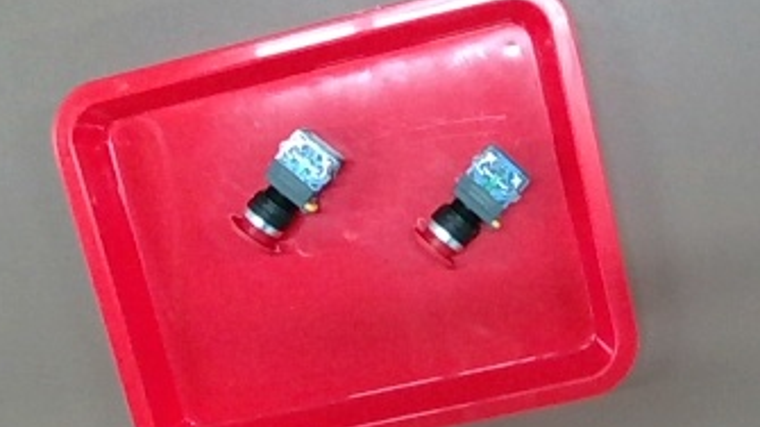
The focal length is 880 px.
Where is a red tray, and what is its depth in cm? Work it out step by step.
Pixel: (332, 341)
Endpoints: (98, 294), (603, 173)
Size in the image = √((603 − 98)² + (294 − 173)²) = 519 px
Actual size ≈ 32.8 cm
Distance = focal length × actual size / size in the image = 880 × 32.8 / 519 = 55.6 cm
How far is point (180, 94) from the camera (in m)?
0.556
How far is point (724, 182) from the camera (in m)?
0.557
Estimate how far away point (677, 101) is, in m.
0.551
